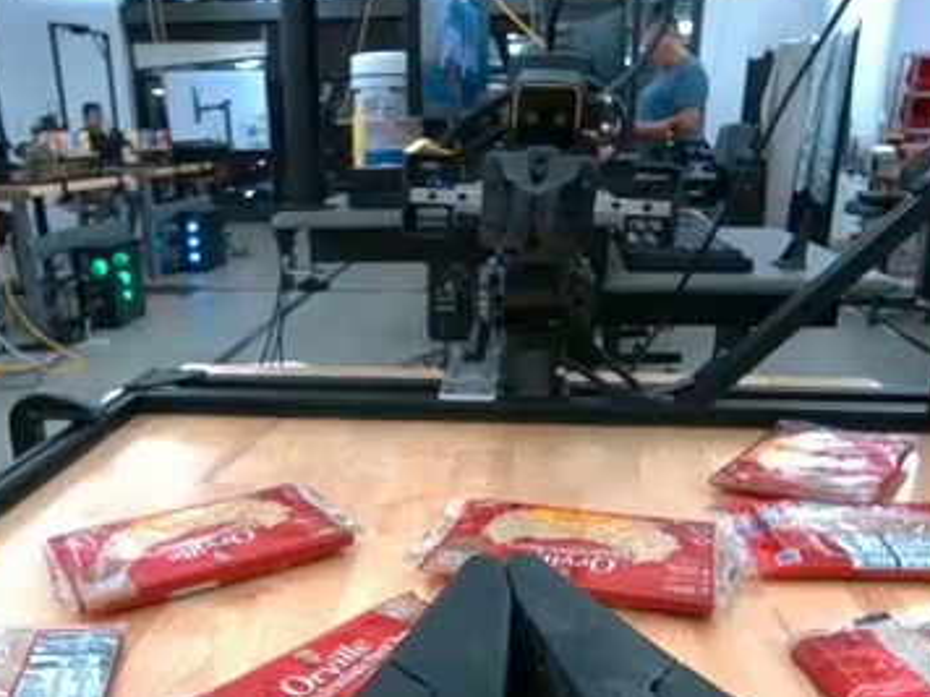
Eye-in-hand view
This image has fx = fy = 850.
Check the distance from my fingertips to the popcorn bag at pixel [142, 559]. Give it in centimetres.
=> I'd put it at 41.0cm.
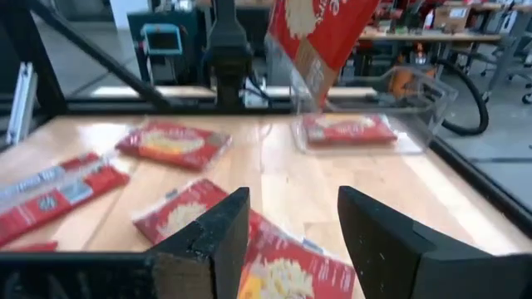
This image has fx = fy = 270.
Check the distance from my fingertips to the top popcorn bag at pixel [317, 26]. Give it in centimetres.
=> I'd put it at 11.8cm.
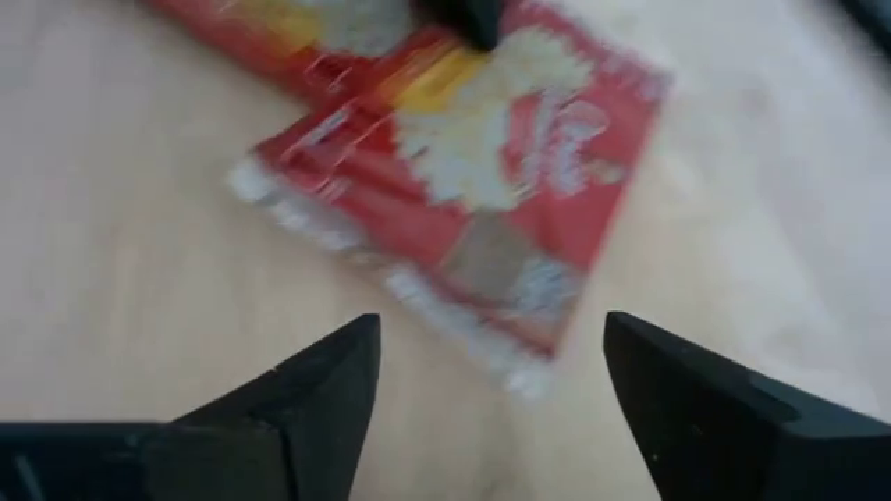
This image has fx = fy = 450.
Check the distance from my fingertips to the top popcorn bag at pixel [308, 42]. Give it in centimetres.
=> I'd put it at 12.8cm.
